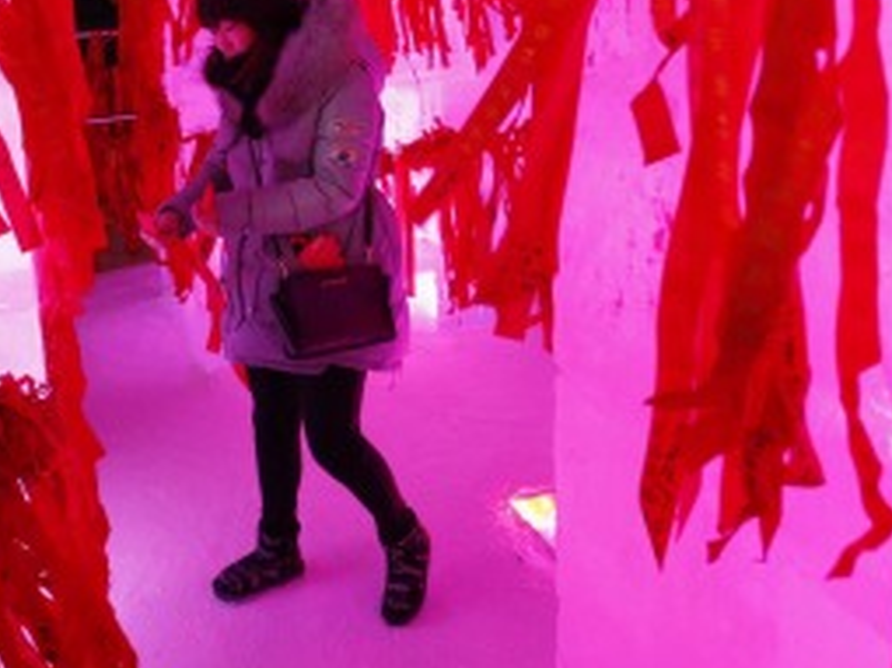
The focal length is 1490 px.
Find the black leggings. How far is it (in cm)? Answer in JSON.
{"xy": [327, 445], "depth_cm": 352.4}
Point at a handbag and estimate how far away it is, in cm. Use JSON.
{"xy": [334, 306], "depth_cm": 330.2}
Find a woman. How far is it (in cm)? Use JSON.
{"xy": [288, 208], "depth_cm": 325.1}
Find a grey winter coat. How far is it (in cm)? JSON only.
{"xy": [302, 183], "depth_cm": 326.1}
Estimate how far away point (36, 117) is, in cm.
221.4
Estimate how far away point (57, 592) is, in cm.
223.5
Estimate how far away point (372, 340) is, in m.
3.34
